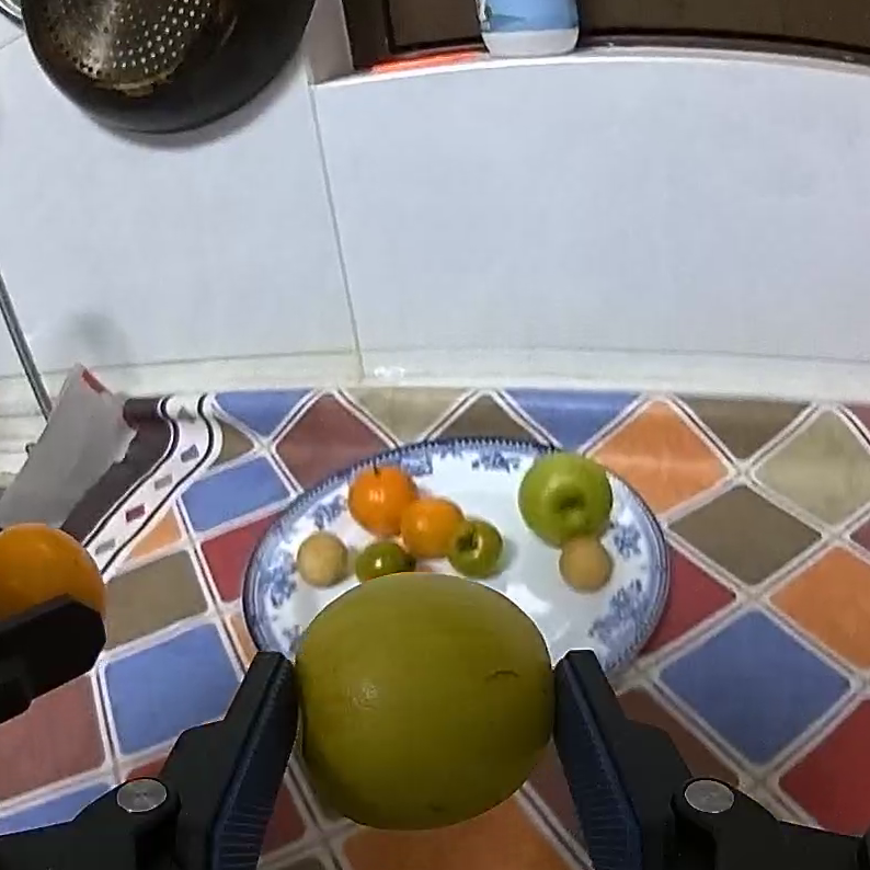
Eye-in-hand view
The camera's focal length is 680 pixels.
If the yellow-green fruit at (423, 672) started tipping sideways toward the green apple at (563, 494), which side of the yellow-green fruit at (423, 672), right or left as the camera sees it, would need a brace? Right
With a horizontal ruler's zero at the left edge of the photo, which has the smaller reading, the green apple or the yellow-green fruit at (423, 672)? The yellow-green fruit
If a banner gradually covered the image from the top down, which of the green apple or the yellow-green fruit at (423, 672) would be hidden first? The green apple
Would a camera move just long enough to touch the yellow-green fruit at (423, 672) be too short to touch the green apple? Yes
